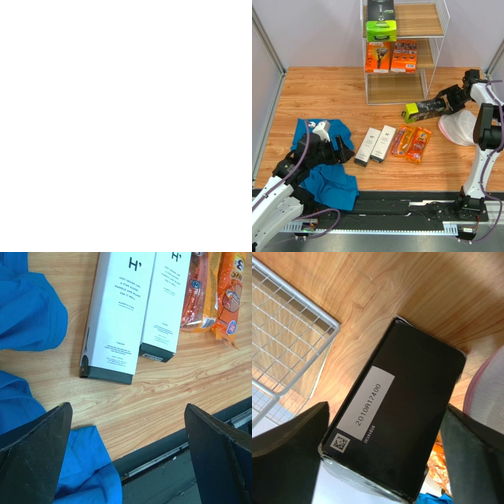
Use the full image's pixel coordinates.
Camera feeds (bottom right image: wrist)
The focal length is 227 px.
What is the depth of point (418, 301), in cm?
13.5
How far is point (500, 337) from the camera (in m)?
0.125
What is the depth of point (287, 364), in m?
0.341
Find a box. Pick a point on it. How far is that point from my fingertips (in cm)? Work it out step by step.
Where the fingertips would meet: pixel (381, 403), depth ~ 14.9 cm
Box: pixel (397, 404), depth ~ 12.4 cm
Ahead = object depth - fingertip depth = 12.4 - 14.9 = -2.5 cm
Right of the fingertips ~ 0.9 cm
Down from the fingertips ~ -0.2 cm
Distance = sqrt(ahead**2 + right**2 + down**2) = sqrt((-2.5)**2 + 0.9**2 + (-0.2)**2) = 2.7 cm
